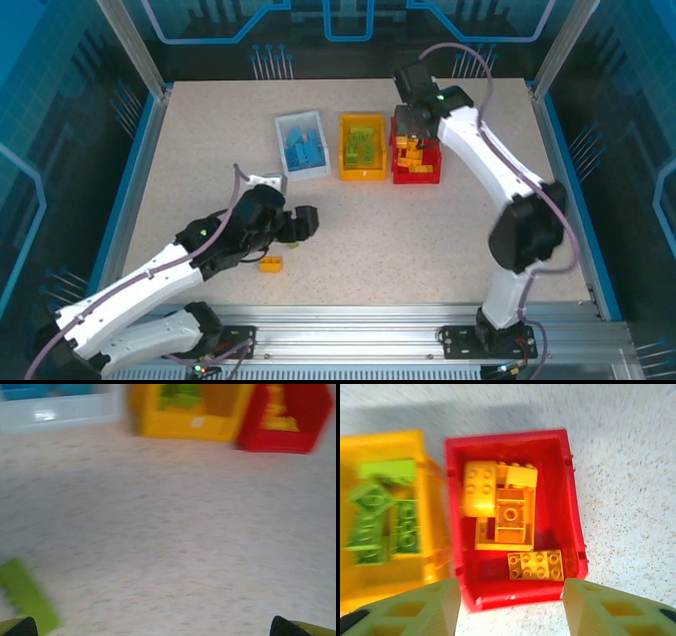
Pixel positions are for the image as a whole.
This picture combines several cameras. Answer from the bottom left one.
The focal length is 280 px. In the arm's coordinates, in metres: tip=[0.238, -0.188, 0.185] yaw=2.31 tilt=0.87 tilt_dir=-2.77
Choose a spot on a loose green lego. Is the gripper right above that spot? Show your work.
Loose green lego: pixel (26, 595)
Going straight down, the gripper lands at: (78, 627)
Offset right in the picture ≈ -0.045 m
Offset up in the picture ≈ 0.022 m
Picture right, in the arm's axes = (cos(yaw), sin(yaw)) = (cos(2.31), sin(2.31)) = (-0.674, 0.739)
Picture up, in the arm's axes = (-sin(yaw), cos(yaw)) = (-0.739, -0.674)
Move = offset right × picture right + offset up × picture up = -0.045 × (-0.674, 0.739) + 0.022 × (-0.739, -0.674) = (0.014, -0.048) m
Target = tip + move = (0.238, -0.188) + (0.014, -0.048) = (0.252, -0.236) m
Length of the move = √(0.014² + (-0.048)²) = 0.050 m
Lined up (within 0.02 m)? 0.050 ≥ 0.02, so no
